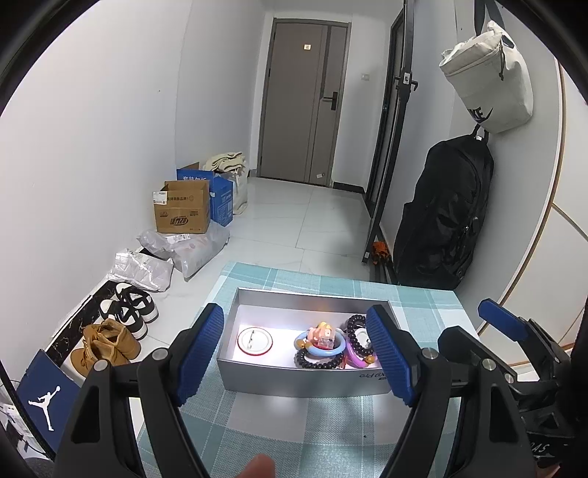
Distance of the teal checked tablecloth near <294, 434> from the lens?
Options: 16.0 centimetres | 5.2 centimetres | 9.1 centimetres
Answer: 16.0 centimetres
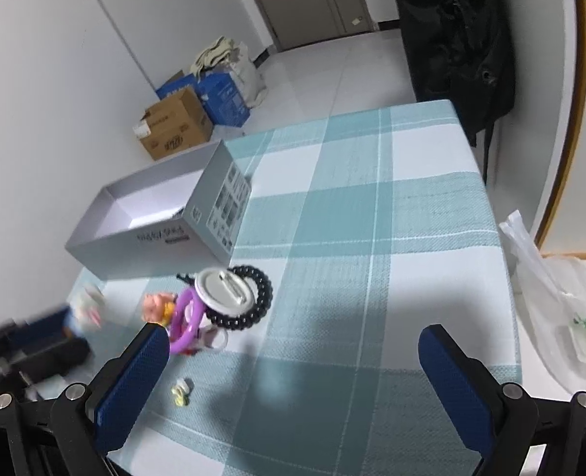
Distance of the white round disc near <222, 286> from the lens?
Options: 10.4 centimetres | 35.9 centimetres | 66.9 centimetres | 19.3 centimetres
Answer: 19.3 centimetres
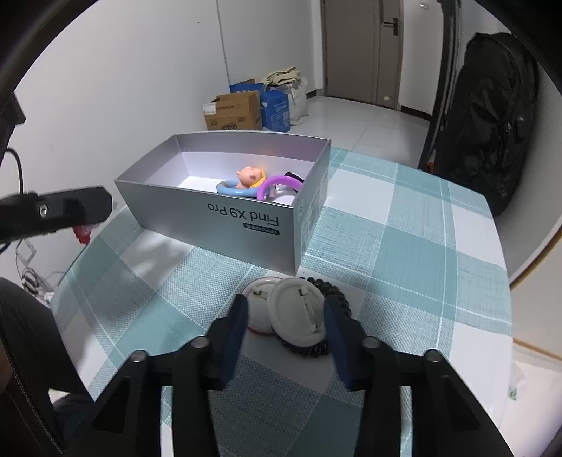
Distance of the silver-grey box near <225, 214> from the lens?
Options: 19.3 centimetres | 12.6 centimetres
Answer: 12.6 centimetres
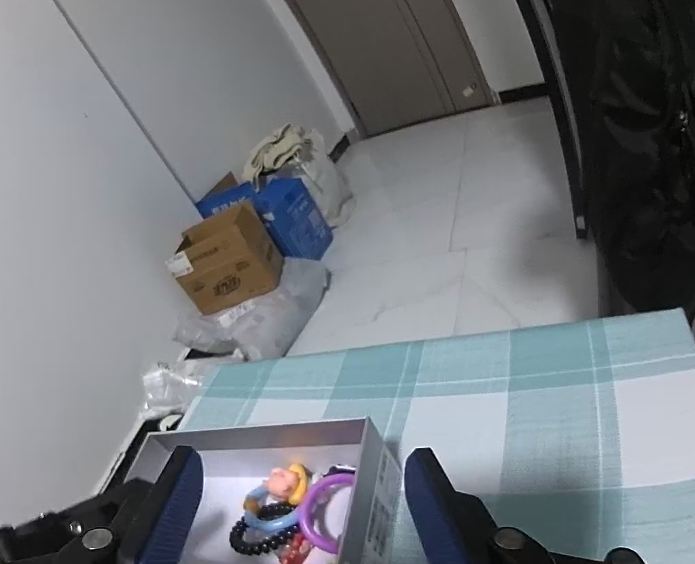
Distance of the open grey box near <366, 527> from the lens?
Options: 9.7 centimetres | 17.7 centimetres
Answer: 17.7 centimetres
